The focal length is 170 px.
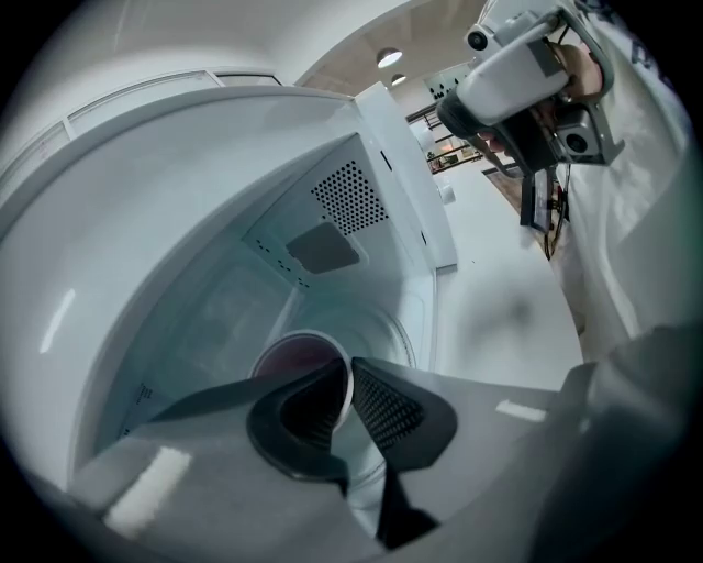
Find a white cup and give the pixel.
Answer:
(288,359)

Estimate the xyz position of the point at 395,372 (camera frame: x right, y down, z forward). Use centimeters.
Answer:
(2.6, 5.3, 8.3)

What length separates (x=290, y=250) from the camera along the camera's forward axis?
9.81 inches

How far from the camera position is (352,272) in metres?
0.24

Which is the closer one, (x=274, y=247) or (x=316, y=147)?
(x=316, y=147)

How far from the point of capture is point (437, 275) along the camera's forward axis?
249mm

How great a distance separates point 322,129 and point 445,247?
0.698ft

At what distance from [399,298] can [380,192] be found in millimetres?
130

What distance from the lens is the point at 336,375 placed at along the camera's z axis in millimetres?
97

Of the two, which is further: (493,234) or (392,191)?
(493,234)

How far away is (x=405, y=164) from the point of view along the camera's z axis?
147 mm

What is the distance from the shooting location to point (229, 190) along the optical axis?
0.03 metres

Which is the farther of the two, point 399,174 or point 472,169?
point 472,169

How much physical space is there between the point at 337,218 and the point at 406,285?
12.3 centimetres

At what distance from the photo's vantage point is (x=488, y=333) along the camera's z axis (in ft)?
0.51

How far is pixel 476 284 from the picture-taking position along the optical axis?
20.1 centimetres

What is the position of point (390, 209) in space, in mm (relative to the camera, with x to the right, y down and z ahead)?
(40, -67, 151)

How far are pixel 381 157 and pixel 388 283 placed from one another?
0.514ft
